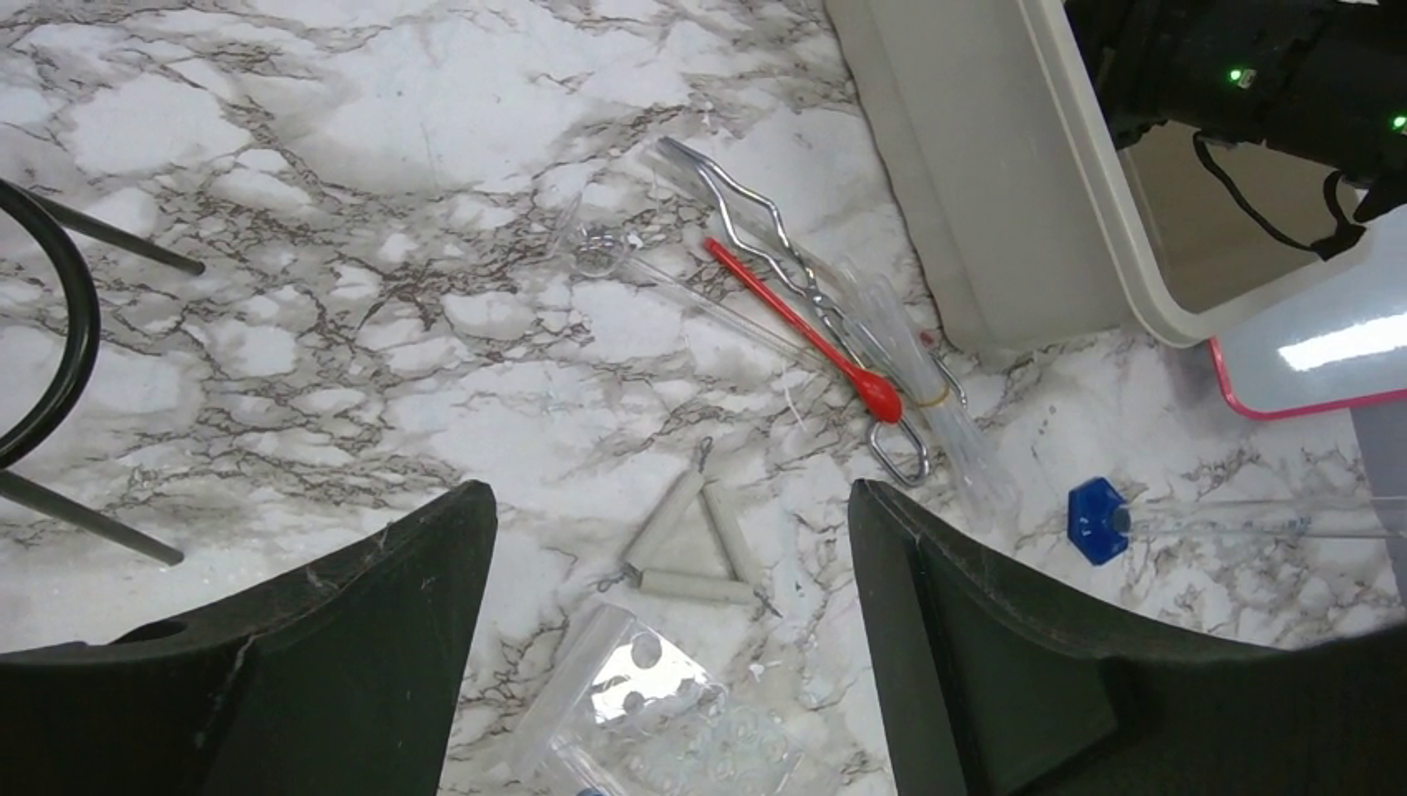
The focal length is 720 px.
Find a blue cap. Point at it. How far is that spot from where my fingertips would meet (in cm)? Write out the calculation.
Where the fingertips would meet: at (675, 497), depth ~ 14.9 cm
Blue cap: at (1097, 523), depth ~ 46.2 cm
Forward = object depth - fingertip depth = 46.2 - 14.9 = 31.3 cm
Right of the fingertips ~ 25.8 cm
Down from the fingertips ~ 5.7 cm
Total distance = sqrt(forward**2 + right**2 + down**2) = sqrt(31.3**2 + 25.8**2 + 5.7**2) = 41.0 cm
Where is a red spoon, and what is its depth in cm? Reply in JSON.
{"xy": [876, 390], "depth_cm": 39.3}
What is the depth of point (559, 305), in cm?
34.2
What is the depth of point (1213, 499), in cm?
52.8
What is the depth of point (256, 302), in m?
0.288
